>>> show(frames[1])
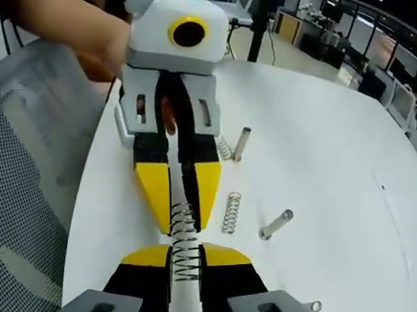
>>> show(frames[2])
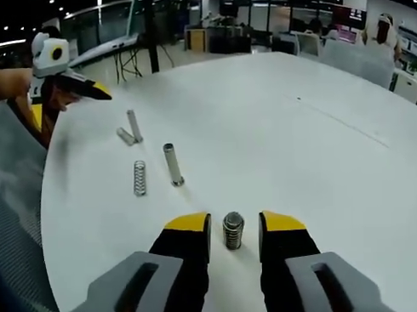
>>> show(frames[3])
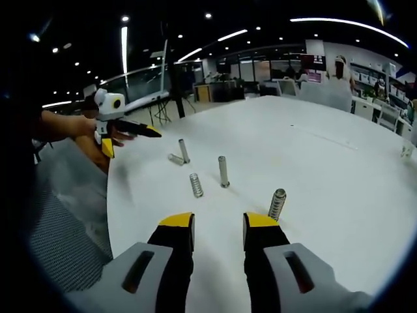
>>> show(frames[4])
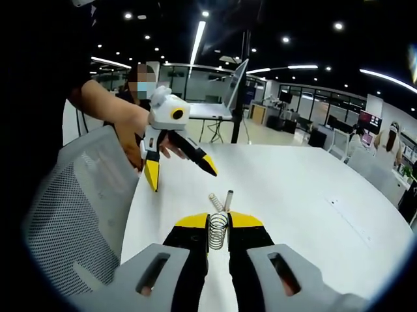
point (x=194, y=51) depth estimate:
417 centimeters.
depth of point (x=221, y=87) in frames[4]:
528 centimeters.
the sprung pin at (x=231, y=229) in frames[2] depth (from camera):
13 centimeters.
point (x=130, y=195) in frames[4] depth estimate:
29 centimeters.
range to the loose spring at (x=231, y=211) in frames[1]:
24 centimeters.
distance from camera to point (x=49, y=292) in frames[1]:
14 centimeters.
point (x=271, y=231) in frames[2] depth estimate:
8 centimeters.
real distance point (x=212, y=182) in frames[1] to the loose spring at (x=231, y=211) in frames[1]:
11 centimeters.
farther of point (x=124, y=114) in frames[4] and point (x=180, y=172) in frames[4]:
Point (x=180, y=172) in frames[4].
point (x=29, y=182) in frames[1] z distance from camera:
17 centimeters.
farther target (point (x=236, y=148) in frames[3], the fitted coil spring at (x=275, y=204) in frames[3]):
Point (x=236, y=148) in frames[3].
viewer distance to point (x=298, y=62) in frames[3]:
348 centimeters.
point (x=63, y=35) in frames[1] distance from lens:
17 centimeters.
